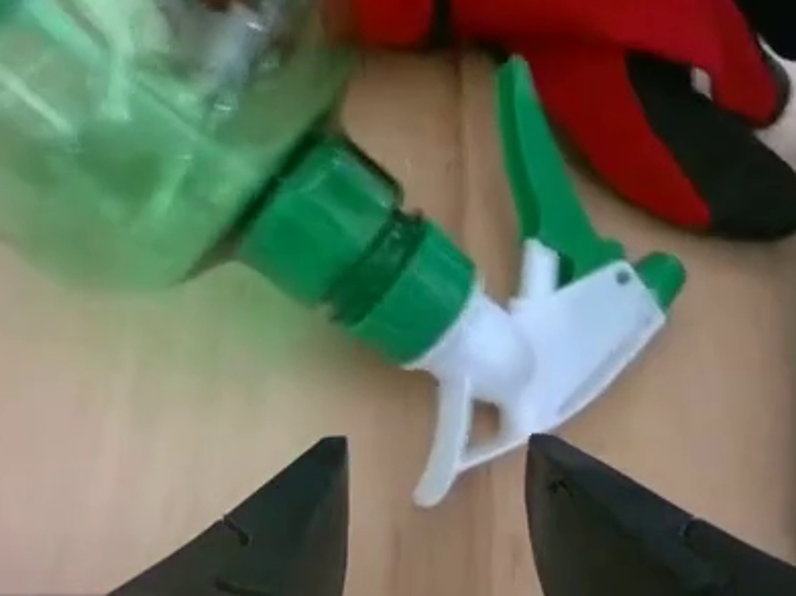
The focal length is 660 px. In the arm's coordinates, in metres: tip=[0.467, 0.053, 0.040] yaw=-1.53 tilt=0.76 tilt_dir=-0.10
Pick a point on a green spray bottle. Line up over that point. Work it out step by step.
Green spray bottle: pixel (106, 108)
Going straight down, the gripper lands at: (396, 506)
Error right in the image ~ -0.056 m
Error up in the image ~ 0.049 m
Image right, in the arm's axes = (cos(yaw), sin(yaw)) = (cos(-1.53), sin(-1.53)) = (0.041, -0.999)
Image up, in the arm's axes = (-sin(yaw), cos(yaw)) = (0.999, 0.041)
Move = error right * image right + error up * image up = -0.056 * (0.041, -0.999) + 0.049 * (0.999, 0.041) = (0.047, 0.058) m
New position = tip + move = (0.467, 0.053) + (0.047, 0.058) = (0.514, 0.111) m
Distance to move = sqrt(0.047**2 + 0.058**2) = 0.075 m
Already lined up (within 0.02 m)? 0.075 >= 0.02, so no
